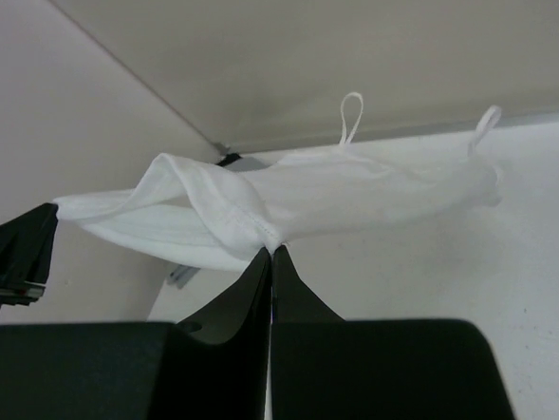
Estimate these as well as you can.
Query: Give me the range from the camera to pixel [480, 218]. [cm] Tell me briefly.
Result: I'd say 50.4 cm.
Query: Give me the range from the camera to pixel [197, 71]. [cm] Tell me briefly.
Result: I'd say 74.1 cm.
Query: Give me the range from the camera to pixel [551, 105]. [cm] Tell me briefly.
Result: I'd say 50.4 cm.
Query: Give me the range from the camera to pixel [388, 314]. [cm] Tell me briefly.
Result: I'd say 51.5 cm.
